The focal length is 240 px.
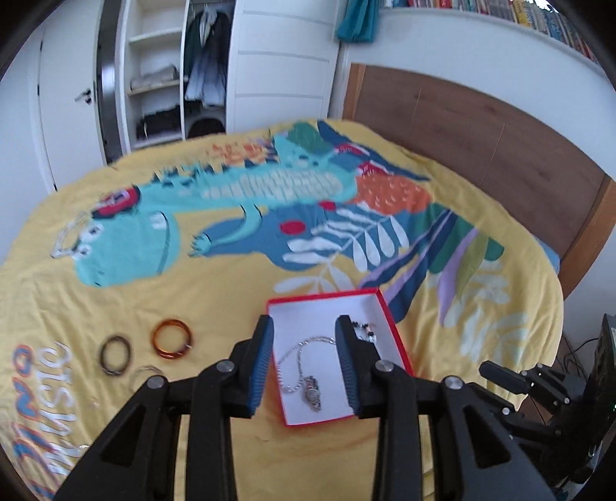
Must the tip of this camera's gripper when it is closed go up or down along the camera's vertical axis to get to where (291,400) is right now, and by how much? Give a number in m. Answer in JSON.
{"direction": "down", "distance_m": 0.171}

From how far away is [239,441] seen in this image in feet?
0.802

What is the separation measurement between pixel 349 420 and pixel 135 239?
0.604 m

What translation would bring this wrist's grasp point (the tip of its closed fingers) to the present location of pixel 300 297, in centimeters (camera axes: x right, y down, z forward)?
(-0.8, 2.8, 26.3)

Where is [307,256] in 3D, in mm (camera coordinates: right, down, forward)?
(5, -8, 505)

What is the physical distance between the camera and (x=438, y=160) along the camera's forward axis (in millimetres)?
873

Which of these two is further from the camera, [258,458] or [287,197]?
[287,197]

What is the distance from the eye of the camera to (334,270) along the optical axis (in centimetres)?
48.6

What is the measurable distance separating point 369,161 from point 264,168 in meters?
0.384

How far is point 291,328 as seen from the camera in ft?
1.272

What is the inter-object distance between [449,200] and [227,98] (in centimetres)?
133.7

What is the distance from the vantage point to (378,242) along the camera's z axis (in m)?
0.560

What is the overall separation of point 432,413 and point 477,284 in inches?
19.54

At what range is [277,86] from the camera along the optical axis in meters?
1.220

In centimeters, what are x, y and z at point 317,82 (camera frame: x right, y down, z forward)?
(8.4, -122.8, 130.3)

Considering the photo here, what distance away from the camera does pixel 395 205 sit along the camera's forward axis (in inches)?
24.97

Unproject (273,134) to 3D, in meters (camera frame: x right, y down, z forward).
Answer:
(-0.153, -0.611, 1.035)

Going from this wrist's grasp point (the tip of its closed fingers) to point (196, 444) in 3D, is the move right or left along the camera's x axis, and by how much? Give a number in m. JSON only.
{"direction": "left", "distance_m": 0.028}

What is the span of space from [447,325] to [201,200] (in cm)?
68.9

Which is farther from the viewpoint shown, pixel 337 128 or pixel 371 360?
pixel 337 128

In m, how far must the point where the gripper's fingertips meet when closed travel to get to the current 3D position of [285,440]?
0.248

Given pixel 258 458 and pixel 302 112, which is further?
pixel 302 112

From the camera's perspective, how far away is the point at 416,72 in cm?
77.2

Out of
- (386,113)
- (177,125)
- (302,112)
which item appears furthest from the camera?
(302,112)

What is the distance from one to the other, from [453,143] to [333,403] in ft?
3.391

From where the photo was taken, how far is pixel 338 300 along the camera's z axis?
41.8 centimetres

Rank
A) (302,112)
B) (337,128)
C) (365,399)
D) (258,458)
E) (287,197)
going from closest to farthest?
1. (365,399)
2. (258,458)
3. (287,197)
4. (337,128)
5. (302,112)
